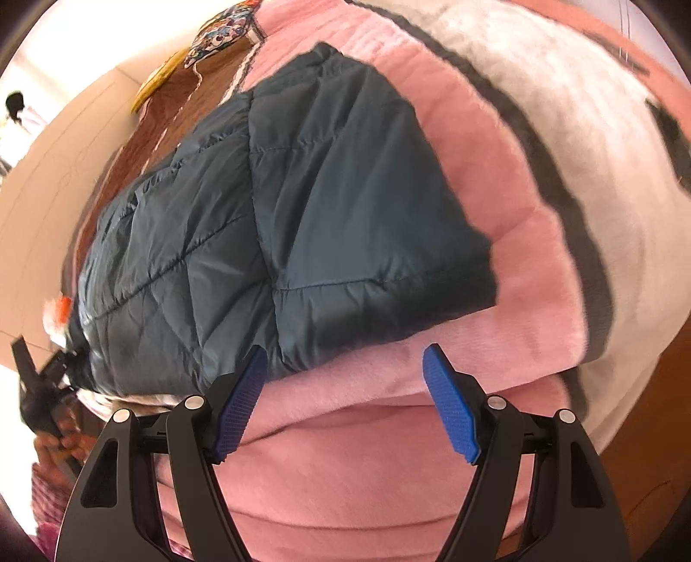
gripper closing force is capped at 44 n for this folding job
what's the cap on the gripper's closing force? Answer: 44 n
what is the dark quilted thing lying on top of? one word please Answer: blanket
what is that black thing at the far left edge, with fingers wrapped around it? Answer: it looks like another black hand-held gripper, being held by someone's hand.
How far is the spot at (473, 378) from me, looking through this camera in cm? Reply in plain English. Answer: Estimated at 8.3 cm.
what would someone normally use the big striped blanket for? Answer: it's normally used to cover a bed and keep people warm.
